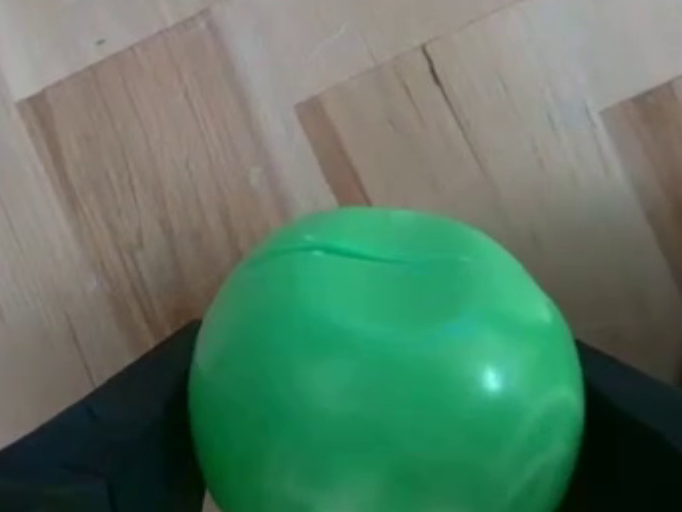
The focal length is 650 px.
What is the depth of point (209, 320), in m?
0.083
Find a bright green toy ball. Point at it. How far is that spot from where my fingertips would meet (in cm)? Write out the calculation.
Where the fingertips would meet: at (373, 349), depth ≈ 10.9 cm
Bright green toy ball: at (386, 394), depth ≈ 6.9 cm
Forward = object depth - fingertip depth = 6.9 - 10.9 = -4.0 cm
Right of the fingertips ≈ -0.2 cm
Down from the fingertips ≈ -0.2 cm
Straight-line distance = √(forward² + right² + down²) = √((-4.0)² + (-0.2)² + (-0.2)²) = 4.0 cm
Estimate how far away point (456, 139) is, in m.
0.110
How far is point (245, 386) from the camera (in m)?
0.074
